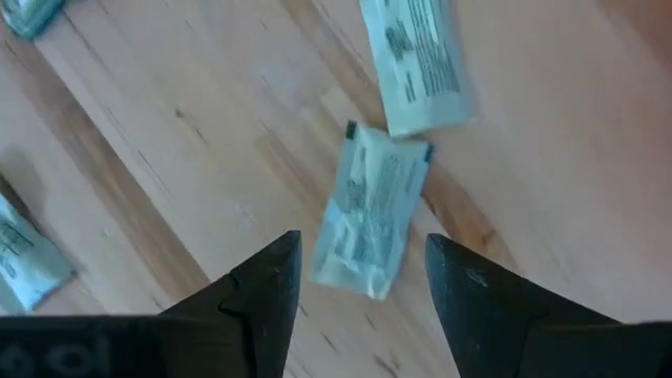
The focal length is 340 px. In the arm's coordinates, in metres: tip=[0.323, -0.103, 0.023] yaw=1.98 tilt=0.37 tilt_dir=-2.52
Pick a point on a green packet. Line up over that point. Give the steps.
Green packet: at (362, 237)
Where the gripper would land: (369, 243)
Error right in the picture ≈ -0.003 m
Error up in the picture ≈ 0.003 m
Picture right, in the arm's axes = (cos(yaw), sin(yaw)) = (cos(1.98), sin(1.98)) = (-0.398, 0.917)
Picture up, in the arm's axes = (-sin(yaw), cos(yaw)) = (-0.917, -0.398)
Move = error right · picture right + error up · picture up = -0.003 · (-0.398, 0.917) + 0.003 · (-0.917, -0.398) = (-0.002, -0.004) m
Target = tip + move = (0.323, -0.103) + (-0.002, -0.004) = (0.321, -0.107) m
Distance to move = √((-0.002)² + (-0.004)²) = 0.004 m
Lined up before the move (within 0.02 m)? 0.004 < 0.02, so yes
